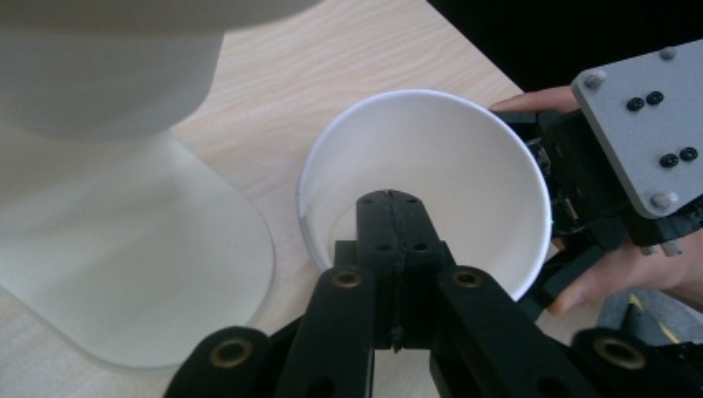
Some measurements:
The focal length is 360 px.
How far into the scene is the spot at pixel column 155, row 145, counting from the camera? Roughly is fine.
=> It's roughly 0.20 m from the lens.
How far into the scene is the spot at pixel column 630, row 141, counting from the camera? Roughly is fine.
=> It's roughly 0.12 m from the lens.
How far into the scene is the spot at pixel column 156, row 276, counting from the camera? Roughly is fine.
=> It's roughly 0.17 m from the lens.
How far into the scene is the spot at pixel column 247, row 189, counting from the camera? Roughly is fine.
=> It's roughly 0.22 m from the lens.
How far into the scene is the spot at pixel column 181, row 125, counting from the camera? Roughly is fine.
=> It's roughly 0.23 m from the lens.
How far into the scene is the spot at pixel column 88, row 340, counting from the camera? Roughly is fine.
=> It's roughly 0.15 m from the lens.
